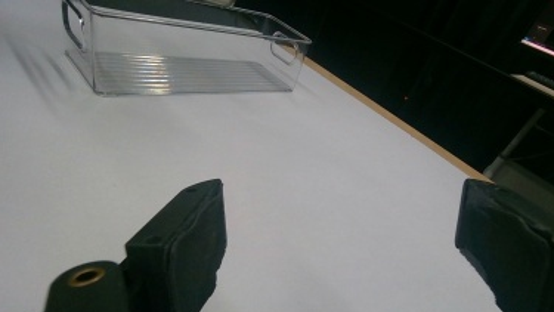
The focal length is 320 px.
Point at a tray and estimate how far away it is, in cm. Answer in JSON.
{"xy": [151, 48], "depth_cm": 30.4}
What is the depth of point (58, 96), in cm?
26.8
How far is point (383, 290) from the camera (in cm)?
22.5
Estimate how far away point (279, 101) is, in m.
0.419
